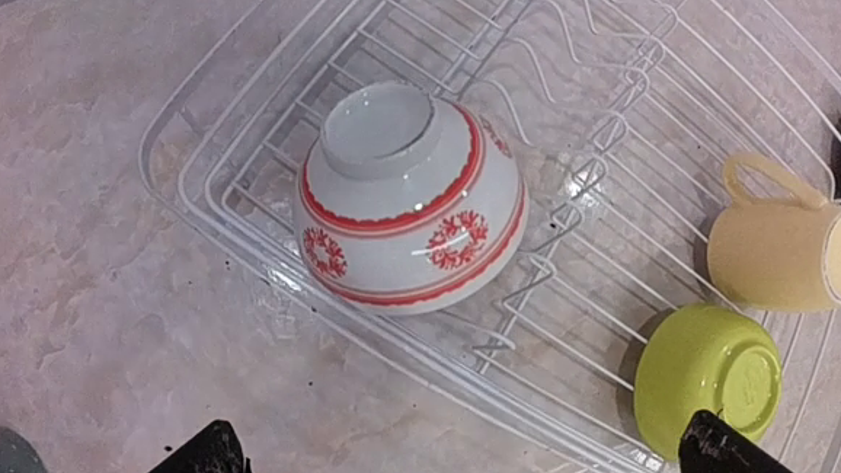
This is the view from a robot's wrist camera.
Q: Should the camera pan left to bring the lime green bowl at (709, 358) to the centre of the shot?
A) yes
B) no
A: B
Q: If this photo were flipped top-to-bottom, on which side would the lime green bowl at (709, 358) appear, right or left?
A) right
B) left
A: A
